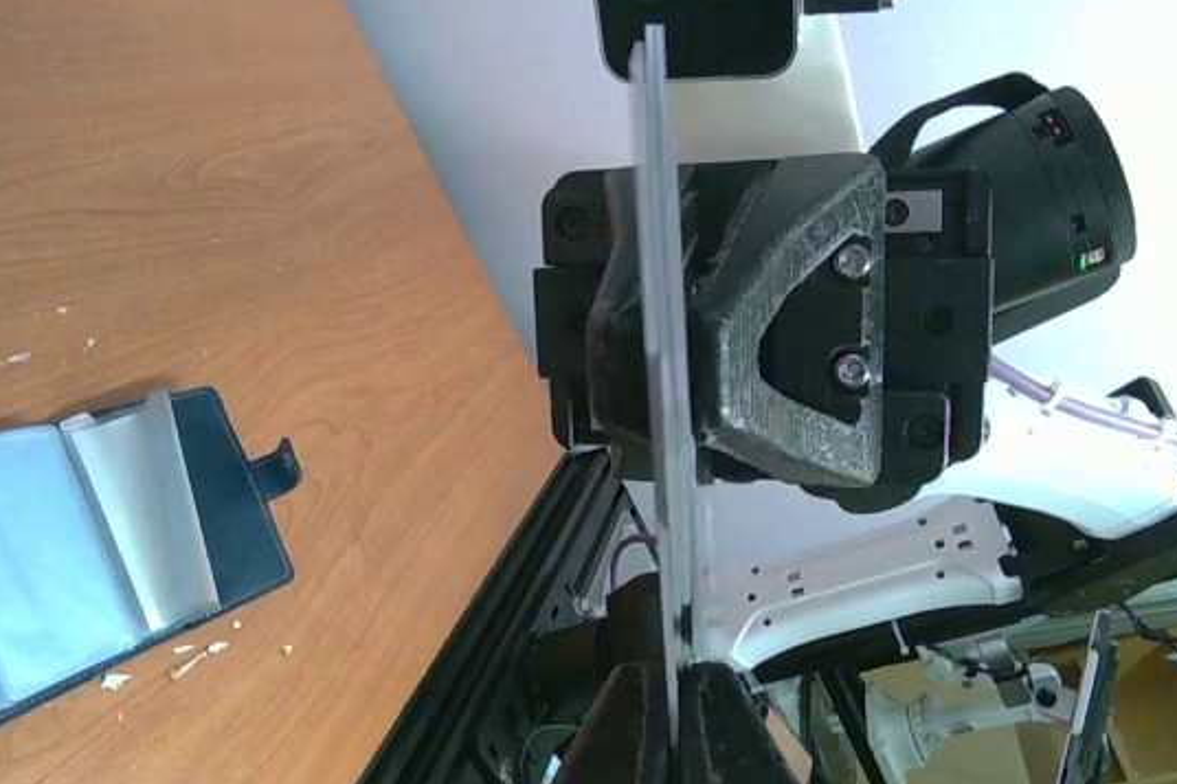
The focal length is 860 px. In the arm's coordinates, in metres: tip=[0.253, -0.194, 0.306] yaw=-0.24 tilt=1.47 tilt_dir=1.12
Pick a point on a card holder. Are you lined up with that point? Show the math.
Card holder: at (236, 486)
Going straight down, the gripper lands: left of the picture
Gap right in the picture ≈ 0.082 m
Gap up in the picture ≈ 0.240 m
Picture right, in the arm's axes = (cos(yaw), sin(yaw)) = (cos(-0.24), sin(-0.24)) = (0.971, -0.238)
Picture up, in the arm's axes = (-sin(yaw), cos(yaw)) = (0.238, 0.971)
Move = gap right * picture right + gap up * picture up = 0.082 * (0.971, -0.238) + 0.240 * (0.238, 0.971) = (0.137, 0.214) m
New position = tip + move = (0.253, -0.194) + (0.137, 0.214) = (0.390, 0.020) m
Length of the move = sqrt(0.137^2 + 0.214^2) = 0.254 m
Lined up (within 0.02 m)? 0.254 >= 0.02, so no
